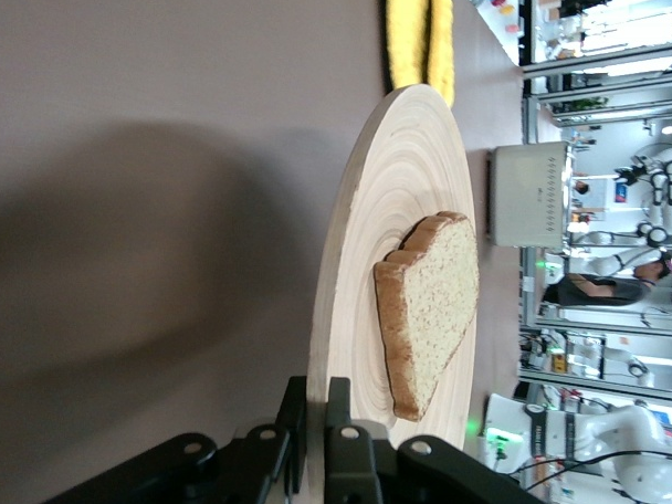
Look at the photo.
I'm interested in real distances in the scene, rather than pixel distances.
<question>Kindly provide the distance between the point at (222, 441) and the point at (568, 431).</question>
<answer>~39.3in</answer>
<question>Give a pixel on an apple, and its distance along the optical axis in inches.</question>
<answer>no apple visible</answer>
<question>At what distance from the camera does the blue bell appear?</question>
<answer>not visible</answer>
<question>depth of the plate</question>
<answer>~9.3in</answer>
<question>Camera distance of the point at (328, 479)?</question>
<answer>~3.6in</answer>
